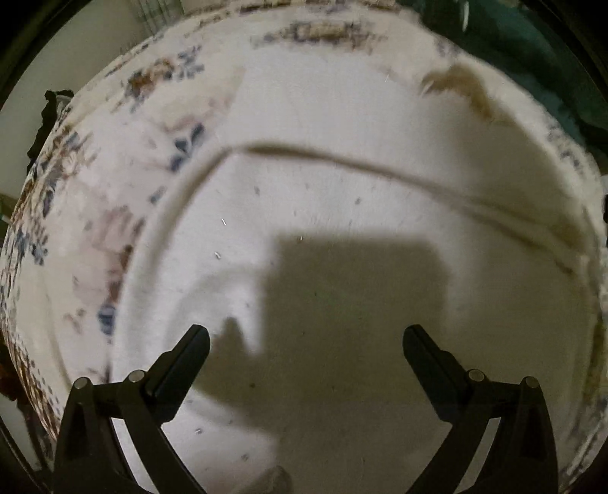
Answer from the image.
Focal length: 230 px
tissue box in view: N
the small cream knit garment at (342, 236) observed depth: 14.5 centimeters
